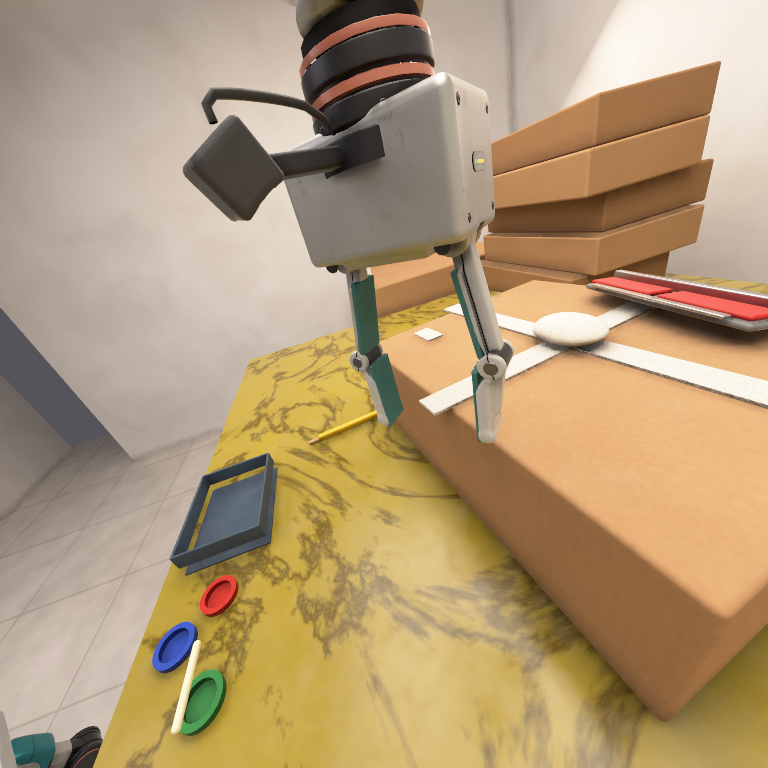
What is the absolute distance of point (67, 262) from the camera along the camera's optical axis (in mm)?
1687

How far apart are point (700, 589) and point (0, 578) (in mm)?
2671

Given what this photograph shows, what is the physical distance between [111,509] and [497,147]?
8.496 ft

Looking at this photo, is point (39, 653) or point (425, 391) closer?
point (425, 391)

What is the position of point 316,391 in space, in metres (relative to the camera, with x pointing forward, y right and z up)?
(0.801, -0.175, -0.019)

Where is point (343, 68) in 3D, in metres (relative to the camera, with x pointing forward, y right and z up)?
(0.125, -0.016, 0.128)

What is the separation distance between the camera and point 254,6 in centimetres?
145.3

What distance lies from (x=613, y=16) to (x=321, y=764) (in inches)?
88.82

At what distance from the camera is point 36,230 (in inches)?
63.08

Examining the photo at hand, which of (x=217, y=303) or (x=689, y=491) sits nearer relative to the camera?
(x=689, y=491)

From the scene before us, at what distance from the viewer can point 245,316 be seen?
2023 mm

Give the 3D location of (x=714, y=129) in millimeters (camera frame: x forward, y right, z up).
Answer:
(1070, 1146, 882)

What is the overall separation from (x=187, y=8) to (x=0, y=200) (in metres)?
1.287

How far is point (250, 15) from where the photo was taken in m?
1.462

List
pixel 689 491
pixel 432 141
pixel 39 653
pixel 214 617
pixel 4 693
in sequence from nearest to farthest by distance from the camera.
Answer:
pixel 432 141 < pixel 689 491 < pixel 214 617 < pixel 4 693 < pixel 39 653

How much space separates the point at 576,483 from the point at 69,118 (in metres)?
2.441

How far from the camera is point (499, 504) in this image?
0.316m

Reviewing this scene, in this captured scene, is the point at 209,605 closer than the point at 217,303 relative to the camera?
Yes

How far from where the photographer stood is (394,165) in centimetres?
13.6

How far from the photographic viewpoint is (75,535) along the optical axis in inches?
66.92

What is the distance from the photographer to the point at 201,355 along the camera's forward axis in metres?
2.060

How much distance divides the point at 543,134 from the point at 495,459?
0.892m

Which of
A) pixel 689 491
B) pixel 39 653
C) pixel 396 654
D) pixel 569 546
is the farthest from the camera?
pixel 39 653
